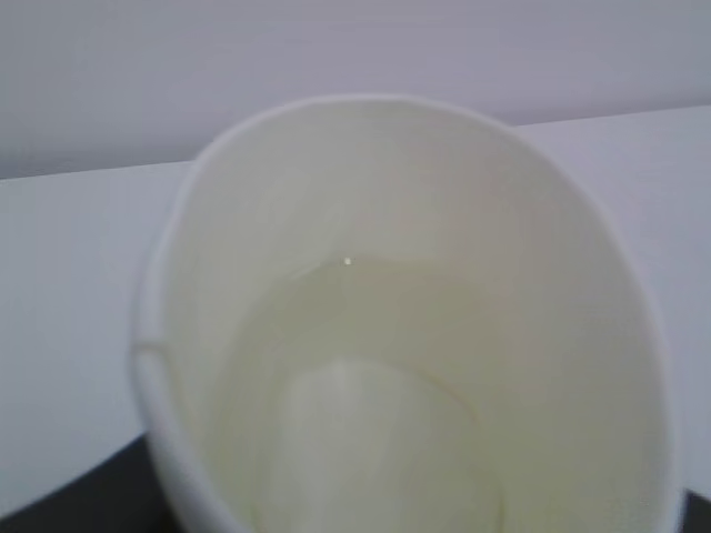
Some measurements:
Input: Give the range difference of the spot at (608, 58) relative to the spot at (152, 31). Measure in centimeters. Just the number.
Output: 11.7
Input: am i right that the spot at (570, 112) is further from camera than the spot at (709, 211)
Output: Yes.
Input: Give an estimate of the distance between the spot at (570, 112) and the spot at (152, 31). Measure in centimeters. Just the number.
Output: 34.9
